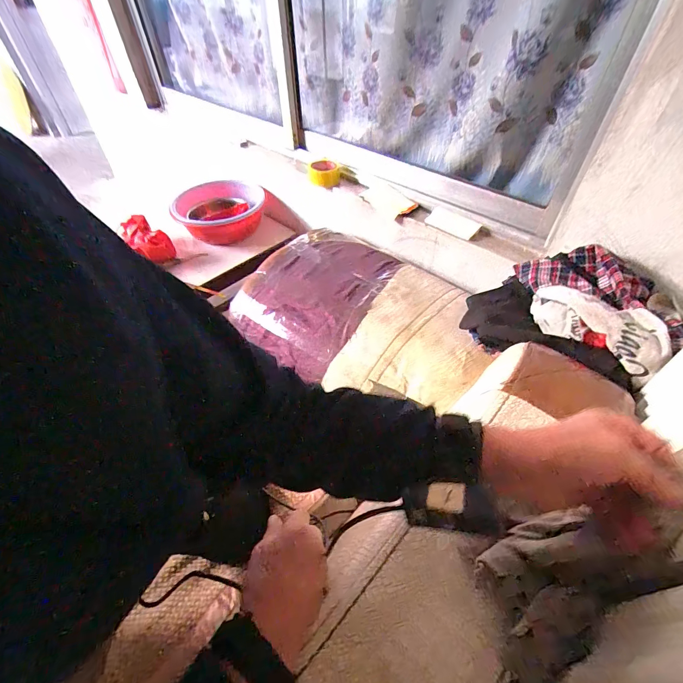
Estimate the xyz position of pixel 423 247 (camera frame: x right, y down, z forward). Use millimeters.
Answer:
(233, -267, 1009)

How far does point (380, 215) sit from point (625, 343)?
784mm

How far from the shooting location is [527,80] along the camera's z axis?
2.428 ft

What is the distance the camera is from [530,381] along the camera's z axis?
1.567 ft

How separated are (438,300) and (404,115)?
22.03 inches

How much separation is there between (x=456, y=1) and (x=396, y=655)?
1.10 meters

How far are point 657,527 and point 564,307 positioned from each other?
0.45 meters

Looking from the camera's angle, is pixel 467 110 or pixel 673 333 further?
pixel 467 110

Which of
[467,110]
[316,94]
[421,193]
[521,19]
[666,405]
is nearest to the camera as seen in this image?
[666,405]

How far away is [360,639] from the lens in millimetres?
316

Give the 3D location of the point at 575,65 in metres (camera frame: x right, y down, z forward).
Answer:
(0.462, -0.545, 0.699)

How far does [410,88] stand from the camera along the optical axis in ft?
3.07

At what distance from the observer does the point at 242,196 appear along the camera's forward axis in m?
1.39

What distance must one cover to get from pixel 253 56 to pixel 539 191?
107.4 centimetres

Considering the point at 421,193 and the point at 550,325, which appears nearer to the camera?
the point at 550,325

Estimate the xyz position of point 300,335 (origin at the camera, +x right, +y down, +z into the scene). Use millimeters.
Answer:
(-105, -15, 907)

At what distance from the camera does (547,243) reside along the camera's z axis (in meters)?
0.80

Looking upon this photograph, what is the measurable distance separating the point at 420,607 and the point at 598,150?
752mm

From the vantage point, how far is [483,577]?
1.075 ft

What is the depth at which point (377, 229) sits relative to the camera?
3.946 feet

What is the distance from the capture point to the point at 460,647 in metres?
0.30

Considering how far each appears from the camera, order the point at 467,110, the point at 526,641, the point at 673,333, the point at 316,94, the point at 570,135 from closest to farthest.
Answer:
the point at 526,641
the point at 673,333
the point at 570,135
the point at 467,110
the point at 316,94

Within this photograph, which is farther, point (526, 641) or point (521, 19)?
point (521, 19)
